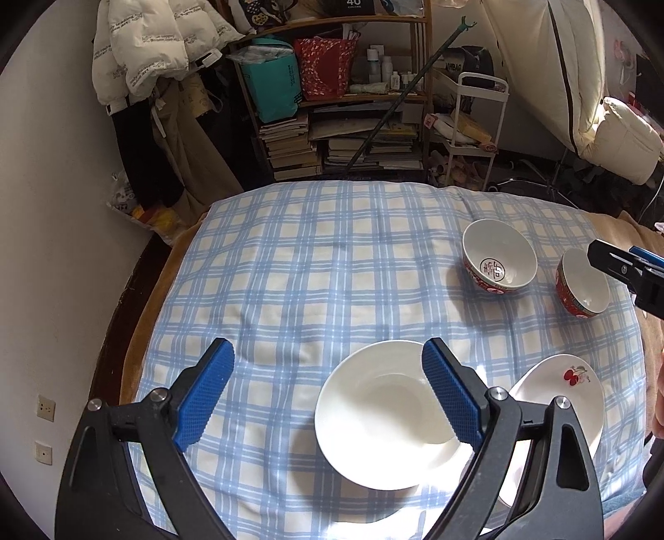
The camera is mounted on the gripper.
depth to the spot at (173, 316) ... 0.349 metres
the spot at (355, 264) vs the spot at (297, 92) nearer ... the spot at (355, 264)
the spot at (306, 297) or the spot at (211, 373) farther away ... the spot at (306, 297)
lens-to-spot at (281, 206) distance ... 0.444 metres
